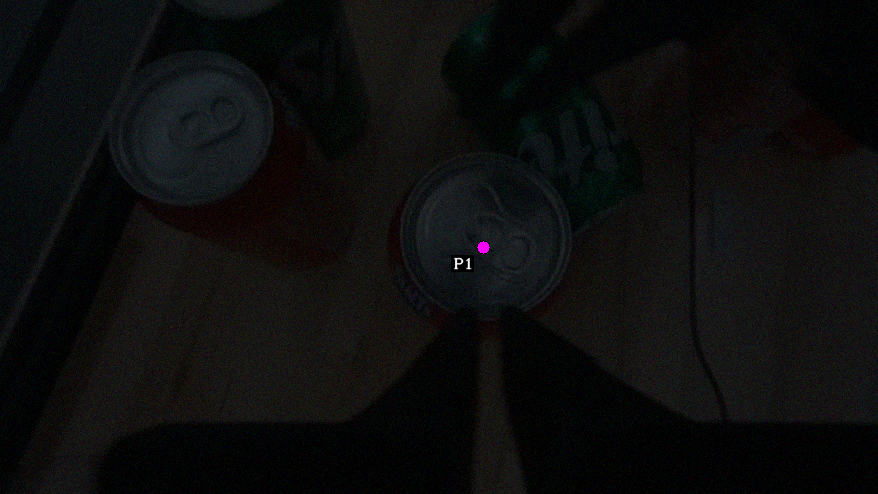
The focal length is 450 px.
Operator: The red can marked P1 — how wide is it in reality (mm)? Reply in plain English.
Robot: That'd be about 58 millimetres.
